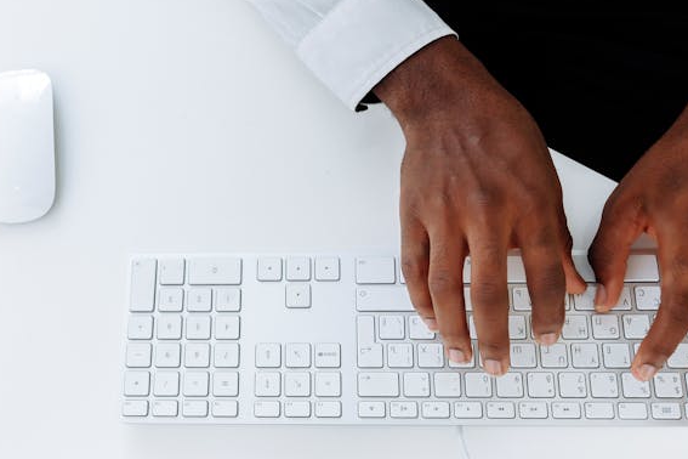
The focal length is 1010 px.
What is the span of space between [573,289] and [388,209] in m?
0.14

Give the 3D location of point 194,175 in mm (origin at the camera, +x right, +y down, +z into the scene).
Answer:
(-115, -41, 771)

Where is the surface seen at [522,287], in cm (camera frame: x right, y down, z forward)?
(13, 4, 74)

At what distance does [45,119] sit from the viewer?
2.49 feet

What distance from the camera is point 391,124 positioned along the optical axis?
79 centimetres

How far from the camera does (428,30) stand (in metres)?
0.79

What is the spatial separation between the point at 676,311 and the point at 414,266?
18cm

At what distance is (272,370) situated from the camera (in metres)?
0.71

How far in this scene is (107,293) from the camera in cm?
74

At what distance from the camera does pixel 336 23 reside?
2.51ft

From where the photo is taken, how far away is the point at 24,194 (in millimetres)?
742

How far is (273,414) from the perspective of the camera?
0.71m

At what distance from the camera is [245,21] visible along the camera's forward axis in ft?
2.66

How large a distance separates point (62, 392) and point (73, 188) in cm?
16

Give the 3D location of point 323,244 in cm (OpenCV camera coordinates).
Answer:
(-2, 1, 76)

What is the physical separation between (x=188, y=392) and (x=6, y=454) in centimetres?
14

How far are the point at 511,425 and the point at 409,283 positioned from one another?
0.12 m

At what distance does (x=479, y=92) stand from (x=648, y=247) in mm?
166
